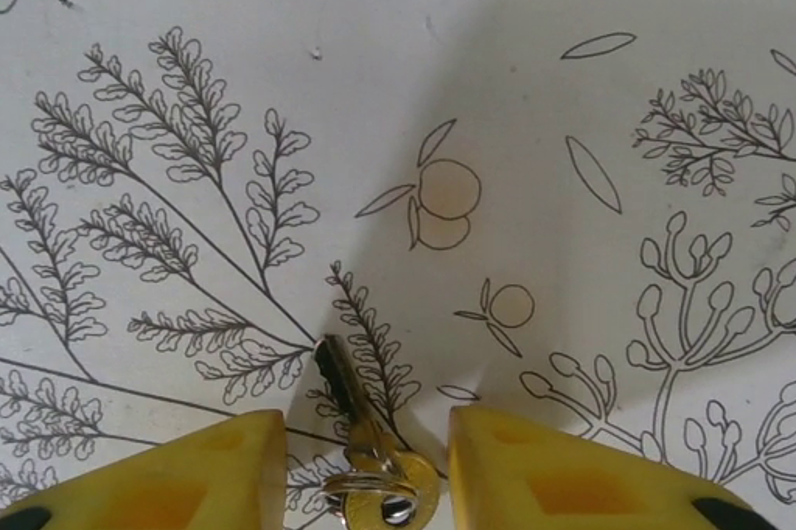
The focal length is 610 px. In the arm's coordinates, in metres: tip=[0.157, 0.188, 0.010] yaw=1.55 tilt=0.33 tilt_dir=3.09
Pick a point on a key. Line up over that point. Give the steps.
Key: at (361, 451)
Where the gripper would land: (369, 440)
Offset right in the image ~ -0.002 m
Offset up in the image ~ -0.002 m
Image right, in the arm's axes = (cos(yaw), sin(yaw)) = (cos(1.55), sin(1.55)) = (0.021, 1.000)
Image up, in the arm's axes = (-sin(yaw), cos(yaw)) = (-1.000, 0.021)
Move = offset right * image right + offset up * image up = -0.002 * (0.021, 1.000) + (-0.002) * (-1.000, 0.021) = (0.002, -0.002) m
New position = tip + move = (0.157, 0.188) + (0.002, -0.002) = (0.159, 0.186) m
Distance to move = sqrt(0.002**2 + (-0.002)**2) = 0.003 m
Lined up already (within 0.02 m)? 0.003 < 0.02, so yes
